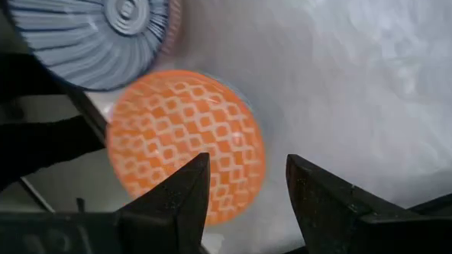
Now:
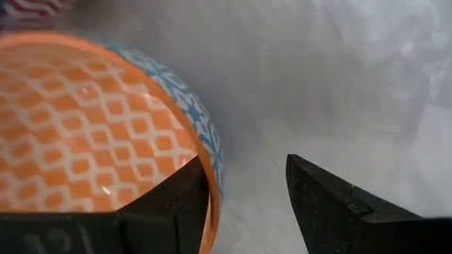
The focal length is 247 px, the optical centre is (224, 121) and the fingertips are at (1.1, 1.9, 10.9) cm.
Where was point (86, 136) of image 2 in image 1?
[170, 132]
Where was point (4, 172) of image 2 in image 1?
[131, 156]
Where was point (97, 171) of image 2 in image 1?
[179, 156]
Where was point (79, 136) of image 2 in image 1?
[166, 133]
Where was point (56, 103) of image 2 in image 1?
[154, 113]
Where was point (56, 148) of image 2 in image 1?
[153, 142]
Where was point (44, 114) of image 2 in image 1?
[147, 120]
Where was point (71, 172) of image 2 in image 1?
[163, 158]
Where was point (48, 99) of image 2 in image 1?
[150, 111]
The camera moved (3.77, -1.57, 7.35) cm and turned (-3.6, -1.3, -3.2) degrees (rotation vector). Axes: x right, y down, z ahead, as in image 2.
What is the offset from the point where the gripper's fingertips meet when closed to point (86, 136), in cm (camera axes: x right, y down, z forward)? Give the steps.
In image 1: (170, 132)
Lens distortion: small
Without the rotation = (170, 132) rotated by (3.6, 1.3, 3.2) degrees = (176, 114)
Disparity in x = 176 - 86 = 90 px
Pixels from centre = 176 - 224 = -48 px
Depth = (focal length * move right - pixels from centre * move ahead) / disparity = (247 * 3.77 - (-48) * 7.35) / 90 = (931.19 - (-352.8)) / 90 = 1283.99 / 90 = 14.3 cm
Right of the camera = (x - centre x) * depth / focal length = (86 - 224) * 14.3 / 247 = -8.0 cm
Down from the camera = (y - centre y) * depth / focal length = (136 - 121) * 14.3 / 247 = 0.9 cm
Offset = (right, down, depth) - fingertips = (-8.0, 0.9, 14.3) - (1.1, 1.9, 10.9) = (-9.1, -1.0, 3.4) cm
Would closing now pinch that exact spot? no
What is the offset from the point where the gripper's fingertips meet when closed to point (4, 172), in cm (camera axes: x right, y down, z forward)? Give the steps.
In image 1: (131, 156)
Lens distortion: small
Without the rotation = (131, 156) rotated by (3.6, 1.3, 3.2) degrees = (137, 135)
Disparity in x = 137 - 4 = 133 px
Pixels from centre = 137 - 224 = -87 px
Depth = (focal length * move right - pixels from centre * move ahead) / disparity = (247 * 3.77 - (-87) * 7.35) / 133 = (931.19 - (-639.45)) / 133 = 1570.64 / 133 = 11.8 cm
Right of the camera = (x - centre x) * depth / focal length = (4 - 224) * 11.8 / 247 = -10.5 cm
Down from the camera = (y - centre y) * depth / focal length = (172 - 121) * 11.8 / 247 = 2.4 cm
Offset = (right, down, depth) - fingertips = (-10.5, 2.4, 11.8) - (1.1, 1.9, 10.9) = (-11.6, 0.5, 0.9) cm
Would closing now pinch that exact spot? no
